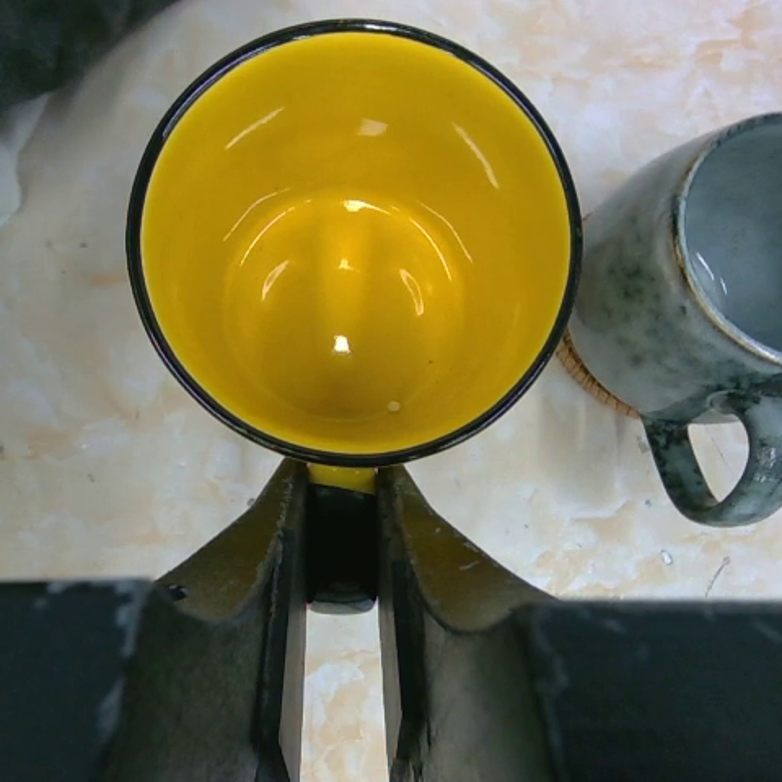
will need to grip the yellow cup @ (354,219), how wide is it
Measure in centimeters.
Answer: 8.7 centimetres.
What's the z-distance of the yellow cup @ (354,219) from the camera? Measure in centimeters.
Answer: 17.2 centimetres.
